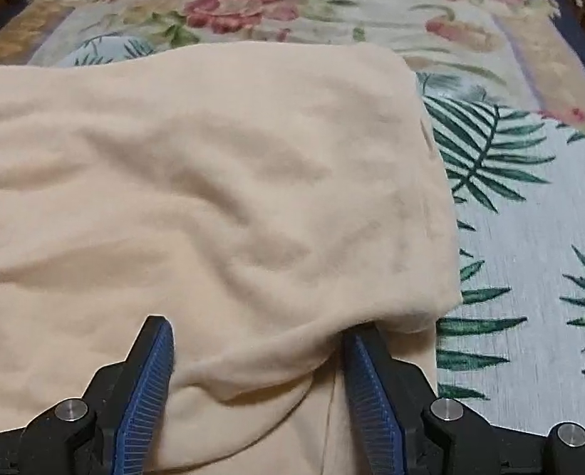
how far away is point (x=7, y=466) from the camera in this shot
I need it in cm. Round it. Reply in plain English.

The estimated depth of point (x=7, y=466) from the camera is 6 centimetres.

Point (x=244, y=342) is less than 5 centimetres from camera, true?

No.

Say the depth of point (x=268, y=89). I need it in cm. Round it. Reply in plain English.

The camera sees point (x=268, y=89) at a depth of 17 centimetres.

Which is farther out, point (x=73, y=87) or point (x=334, y=459)? Reply in plain English.

Of point (x=73, y=87) and point (x=334, y=459), the camera is farther from point (x=73, y=87).

